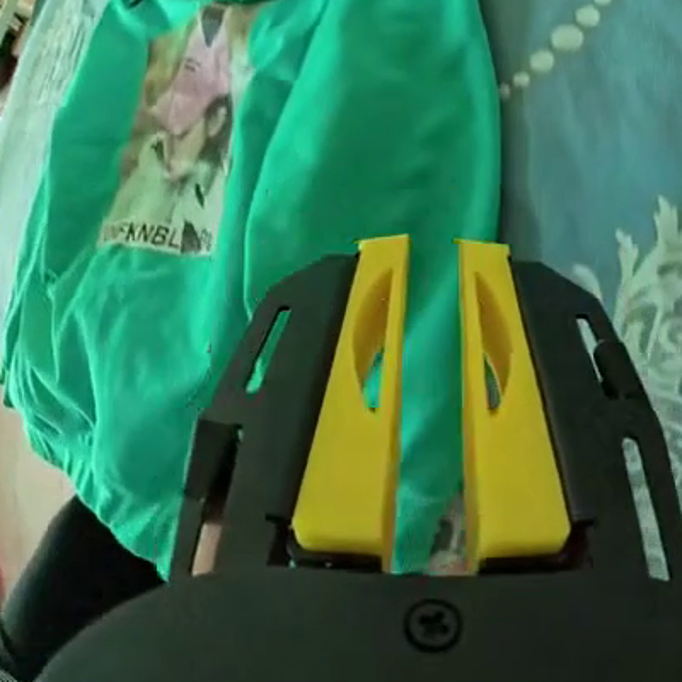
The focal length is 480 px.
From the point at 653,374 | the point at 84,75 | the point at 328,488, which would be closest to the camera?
the point at 328,488

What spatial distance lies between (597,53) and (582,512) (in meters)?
0.27

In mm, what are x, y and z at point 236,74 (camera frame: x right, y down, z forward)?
(-104, -235, 388)

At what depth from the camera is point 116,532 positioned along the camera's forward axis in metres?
0.43

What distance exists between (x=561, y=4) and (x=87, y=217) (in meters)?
0.53

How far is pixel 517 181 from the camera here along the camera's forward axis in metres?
0.24

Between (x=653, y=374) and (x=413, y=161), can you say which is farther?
(x=413, y=161)

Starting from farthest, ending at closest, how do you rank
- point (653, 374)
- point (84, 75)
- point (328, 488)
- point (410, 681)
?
point (84, 75), point (653, 374), point (328, 488), point (410, 681)

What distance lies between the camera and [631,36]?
0.20m

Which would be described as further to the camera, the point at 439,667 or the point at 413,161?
the point at 413,161

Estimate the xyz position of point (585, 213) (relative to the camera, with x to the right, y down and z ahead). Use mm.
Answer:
(127, -65, 221)

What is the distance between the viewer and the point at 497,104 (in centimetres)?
24.4

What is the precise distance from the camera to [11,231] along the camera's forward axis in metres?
0.76

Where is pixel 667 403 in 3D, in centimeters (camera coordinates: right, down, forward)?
(15.6, 3.6, 19.7)

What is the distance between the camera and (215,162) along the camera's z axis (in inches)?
15.73

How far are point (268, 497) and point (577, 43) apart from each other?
0.28 metres

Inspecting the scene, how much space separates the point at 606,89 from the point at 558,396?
227 mm

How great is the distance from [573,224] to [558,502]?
0.668ft

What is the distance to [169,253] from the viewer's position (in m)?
0.43

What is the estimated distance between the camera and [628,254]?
20.7 centimetres

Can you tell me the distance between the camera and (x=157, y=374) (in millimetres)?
418

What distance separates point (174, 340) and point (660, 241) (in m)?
0.37

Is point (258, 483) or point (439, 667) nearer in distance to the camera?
point (439, 667)
